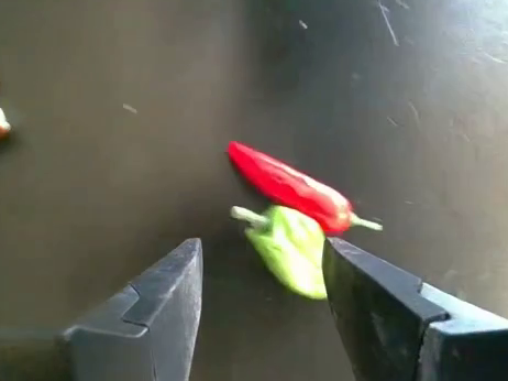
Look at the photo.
**Question:** To get the tool pointing straight at the red pepper at x=289, y=186, which way do I go and by how much, in centimeters? Roughly is fine.
**Answer:** 1 cm right and 1 cm up

**Question:** What depth would a depth sensor at the camera report for the green pepper at x=287, y=249, in centimeters? Roughly is fine.
**Answer:** Around 13 cm

**Question:** How deep is the red pepper at x=289, y=186 relative to the fingertips, in the gripper's pointing direction, in centimeters? Roughly is fine.
**Answer:** Around 3 cm

